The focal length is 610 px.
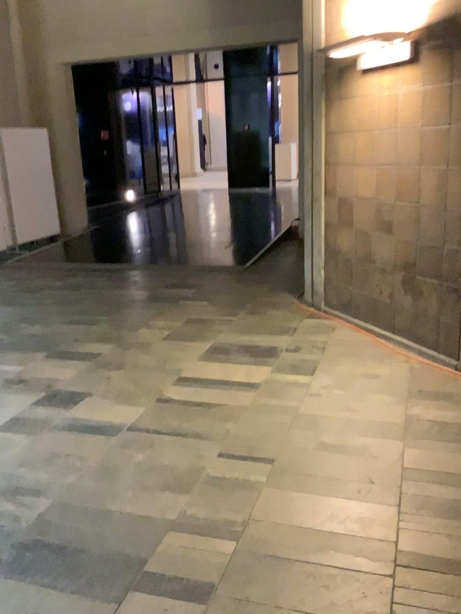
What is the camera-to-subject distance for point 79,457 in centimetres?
313

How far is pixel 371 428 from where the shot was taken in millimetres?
3331

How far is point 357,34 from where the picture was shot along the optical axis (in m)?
4.53

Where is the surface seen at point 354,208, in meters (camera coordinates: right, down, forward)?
(0.99, -0.79, 4.93)

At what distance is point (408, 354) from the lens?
4.38 meters

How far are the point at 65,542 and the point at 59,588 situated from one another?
27 cm

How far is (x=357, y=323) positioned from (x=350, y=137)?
1.48 metres

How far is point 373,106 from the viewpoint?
4.53m

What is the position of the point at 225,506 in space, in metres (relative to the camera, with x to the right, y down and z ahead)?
(-0.02, 0.88, 2.68)

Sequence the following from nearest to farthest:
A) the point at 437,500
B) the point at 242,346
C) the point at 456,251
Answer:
the point at 437,500 → the point at 456,251 → the point at 242,346

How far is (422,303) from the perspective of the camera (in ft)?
14.2

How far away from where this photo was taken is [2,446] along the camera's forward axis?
327 cm

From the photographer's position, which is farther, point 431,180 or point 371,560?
point 431,180

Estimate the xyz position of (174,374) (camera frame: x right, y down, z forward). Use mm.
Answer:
(-389, 466, 4178)

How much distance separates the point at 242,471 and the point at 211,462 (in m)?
0.18

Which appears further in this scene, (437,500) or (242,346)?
(242,346)

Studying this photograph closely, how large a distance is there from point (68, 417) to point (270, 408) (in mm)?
1208

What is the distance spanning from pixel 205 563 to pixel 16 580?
71cm

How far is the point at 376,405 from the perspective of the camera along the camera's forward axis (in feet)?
11.8

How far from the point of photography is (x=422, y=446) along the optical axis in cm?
313

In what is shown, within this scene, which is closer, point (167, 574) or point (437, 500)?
point (167, 574)

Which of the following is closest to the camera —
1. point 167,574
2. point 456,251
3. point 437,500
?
point 167,574

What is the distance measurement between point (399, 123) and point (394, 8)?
746mm
